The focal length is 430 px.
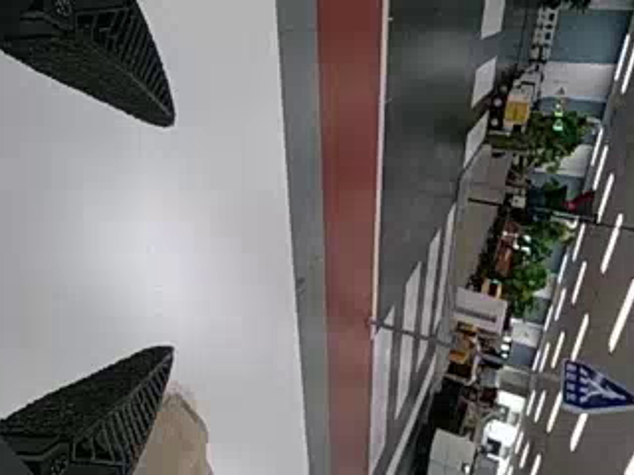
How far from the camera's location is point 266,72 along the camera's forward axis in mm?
418

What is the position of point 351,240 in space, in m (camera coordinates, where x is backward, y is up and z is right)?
(-2.939, -0.020, 0.243)

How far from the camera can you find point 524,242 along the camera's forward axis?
40.117 feet

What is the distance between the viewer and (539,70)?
12.536 metres

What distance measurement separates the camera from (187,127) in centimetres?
35.1

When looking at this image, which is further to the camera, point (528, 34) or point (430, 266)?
point (528, 34)

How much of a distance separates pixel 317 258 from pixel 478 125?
5.784 m

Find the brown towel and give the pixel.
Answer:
[177, 436]

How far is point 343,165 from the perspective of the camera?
8.446 ft

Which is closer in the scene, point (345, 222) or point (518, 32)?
point (345, 222)

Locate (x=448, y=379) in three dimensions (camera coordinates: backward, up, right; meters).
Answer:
(-8.909, -3.000, 2.797)

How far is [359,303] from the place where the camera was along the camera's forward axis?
11.039ft

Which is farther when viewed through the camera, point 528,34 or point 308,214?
point 528,34

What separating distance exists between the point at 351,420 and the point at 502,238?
32.068 ft

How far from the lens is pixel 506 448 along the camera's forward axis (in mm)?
10268

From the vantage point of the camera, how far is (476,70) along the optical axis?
5.964 meters

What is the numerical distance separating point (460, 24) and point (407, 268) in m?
2.741

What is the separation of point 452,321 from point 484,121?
148.94 inches
